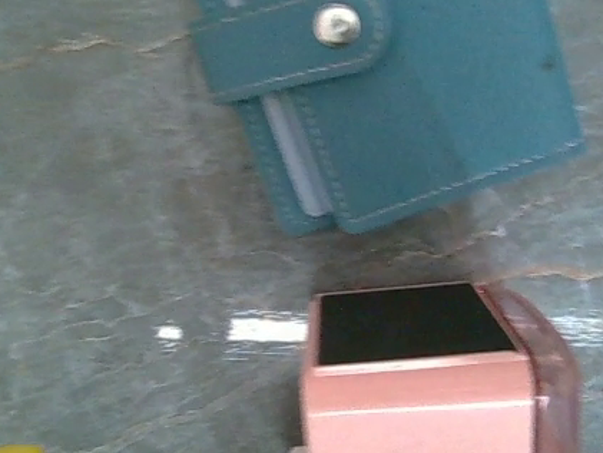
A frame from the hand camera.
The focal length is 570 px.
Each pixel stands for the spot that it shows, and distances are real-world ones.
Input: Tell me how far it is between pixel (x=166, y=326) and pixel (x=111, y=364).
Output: 2.3 centimeters
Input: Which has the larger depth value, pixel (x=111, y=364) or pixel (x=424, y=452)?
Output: Pixel (x=111, y=364)
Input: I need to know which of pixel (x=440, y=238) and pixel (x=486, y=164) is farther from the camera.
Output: Pixel (x=440, y=238)
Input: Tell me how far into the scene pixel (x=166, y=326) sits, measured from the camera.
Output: 17.5 centimeters
